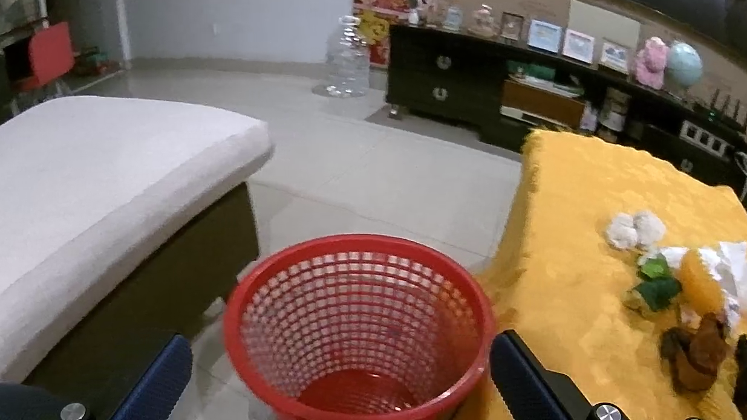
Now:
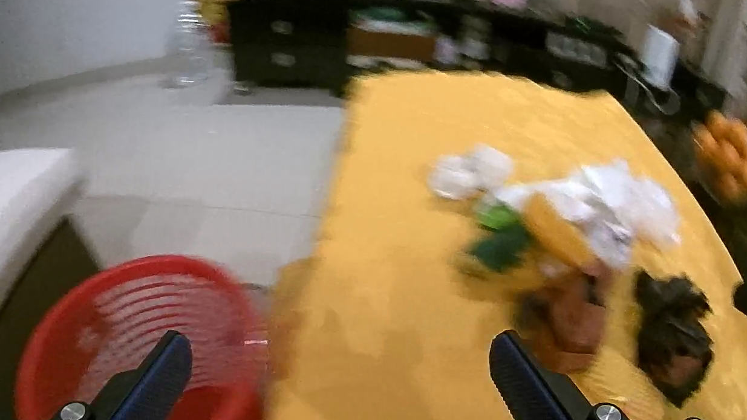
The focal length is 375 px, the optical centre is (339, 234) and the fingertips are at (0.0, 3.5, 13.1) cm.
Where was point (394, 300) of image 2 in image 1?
[580, 317]
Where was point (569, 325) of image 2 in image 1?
[705, 356]
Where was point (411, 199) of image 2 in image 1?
[587, 241]
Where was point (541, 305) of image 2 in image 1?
[683, 340]
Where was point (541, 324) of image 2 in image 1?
[683, 354]
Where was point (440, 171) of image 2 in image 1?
[614, 223]
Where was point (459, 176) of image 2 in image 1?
[628, 231]
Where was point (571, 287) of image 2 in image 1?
[704, 330]
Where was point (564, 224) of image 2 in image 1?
[708, 277]
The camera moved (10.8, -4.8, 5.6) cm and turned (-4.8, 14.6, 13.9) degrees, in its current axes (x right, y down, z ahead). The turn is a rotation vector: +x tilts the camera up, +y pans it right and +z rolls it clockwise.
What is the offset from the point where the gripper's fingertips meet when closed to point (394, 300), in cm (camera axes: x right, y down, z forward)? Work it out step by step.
In image 1: (580, 317)
Lens distortion: too large to triangulate
Depth by eye ≈ 27.8 cm
Right of the camera ≈ 4.2 cm
Down from the camera ≈ 5.0 cm
From the fingertips = (right, down, depth) - fingertips = (4.2, 5.0, 27.8) - (0.0, 3.5, 13.1) = (4.2, 1.5, 14.7) cm
Would closing now pinch that exact spot? no
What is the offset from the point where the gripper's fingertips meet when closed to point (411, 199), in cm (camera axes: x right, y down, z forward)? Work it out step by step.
In image 1: (587, 241)
Lens distortion: too large to triangulate
Depth by eye ≈ 36.6 cm
Right of the camera ≈ 7.2 cm
Down from the camera ≈ -3.5 cm
From the fingertips = (right, down, depth) - fingertips = (7.2, -3.5, 36.6) - (0.0, 3.5, 13.1) = (7.2, -7.0, 23.5) cm
Would closing now pinch that exact spot? no
